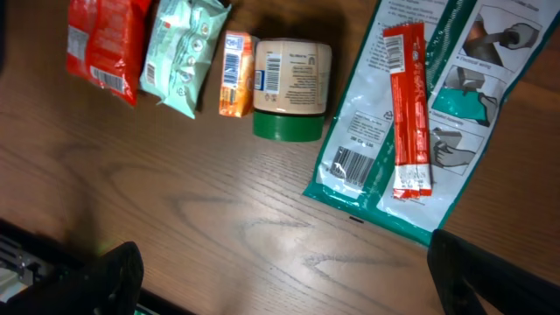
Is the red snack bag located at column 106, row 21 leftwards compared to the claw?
Yes.
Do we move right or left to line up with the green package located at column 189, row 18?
Left.
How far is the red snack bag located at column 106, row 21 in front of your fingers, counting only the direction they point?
26.4 centimetres.
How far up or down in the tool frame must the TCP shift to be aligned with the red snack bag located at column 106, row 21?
7.7 centimetres up.
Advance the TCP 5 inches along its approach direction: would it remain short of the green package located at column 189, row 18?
Yes.
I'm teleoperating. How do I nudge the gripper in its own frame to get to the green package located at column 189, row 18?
9.0 centimetres left / 7.9 centimetres up / 24.2 centimetres forward.
